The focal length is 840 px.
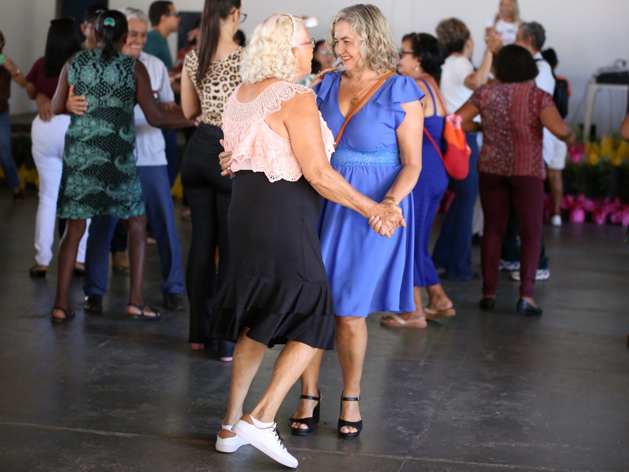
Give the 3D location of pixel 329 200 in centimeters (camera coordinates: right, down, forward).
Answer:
(6, -13, 311)

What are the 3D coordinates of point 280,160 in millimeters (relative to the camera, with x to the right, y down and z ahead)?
(-111, -248, 2736)

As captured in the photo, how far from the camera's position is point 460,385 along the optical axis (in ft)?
12.5

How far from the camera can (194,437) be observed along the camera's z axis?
3.08 m

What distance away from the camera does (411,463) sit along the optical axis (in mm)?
2912

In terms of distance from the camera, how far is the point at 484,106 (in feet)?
16.8

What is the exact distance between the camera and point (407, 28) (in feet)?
39.9

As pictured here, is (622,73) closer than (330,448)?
No

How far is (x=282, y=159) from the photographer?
2738 millimetres

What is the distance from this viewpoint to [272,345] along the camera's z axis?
9.64ft

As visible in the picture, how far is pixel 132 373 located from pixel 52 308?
1.30m

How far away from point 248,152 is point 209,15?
1397 millimetres

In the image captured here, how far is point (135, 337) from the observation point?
439cm

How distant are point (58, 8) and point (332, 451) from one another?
11359 millimetres

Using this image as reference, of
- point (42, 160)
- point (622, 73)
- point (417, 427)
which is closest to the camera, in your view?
point (417, 427)

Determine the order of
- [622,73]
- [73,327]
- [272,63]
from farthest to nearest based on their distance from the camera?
1. [622,73]
2. [73,327]
3. [272,63]

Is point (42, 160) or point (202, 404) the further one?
point (42, 160)

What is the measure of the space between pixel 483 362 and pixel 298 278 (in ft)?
5.68

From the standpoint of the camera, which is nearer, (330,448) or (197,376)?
(330,448)

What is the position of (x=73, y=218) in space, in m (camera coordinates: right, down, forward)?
(-1.31, -0.10, 4.56)

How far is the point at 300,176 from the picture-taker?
2.77m

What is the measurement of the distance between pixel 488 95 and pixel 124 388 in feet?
9.26

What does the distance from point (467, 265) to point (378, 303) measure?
3092 mm
